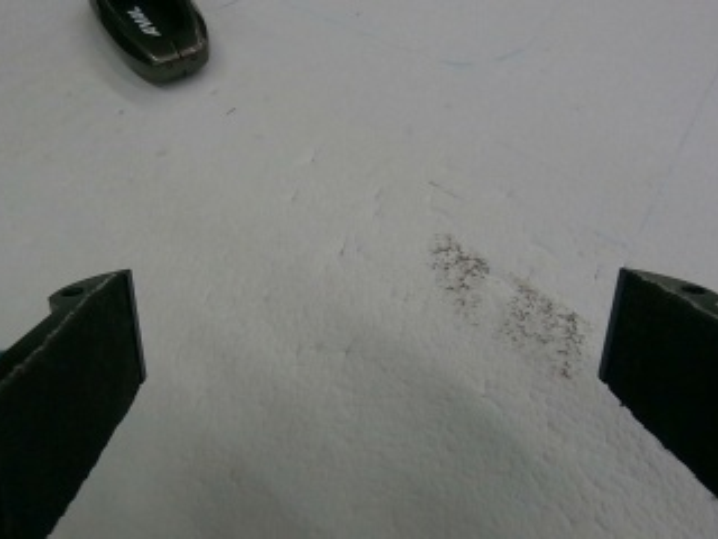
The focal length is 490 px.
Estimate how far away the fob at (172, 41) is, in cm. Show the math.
Physical size ≈ 3.8 cm
Edges: (115, 41), (207, 41)
Apparent size = 207 − 115 = 92 px
Distance from the camera = focal length × physical size / apparent size = 490 × 3.8 / 92 = 20.2 cm
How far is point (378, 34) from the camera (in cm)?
21.9
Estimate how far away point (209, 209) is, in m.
0.16
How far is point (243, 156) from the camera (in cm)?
17.8
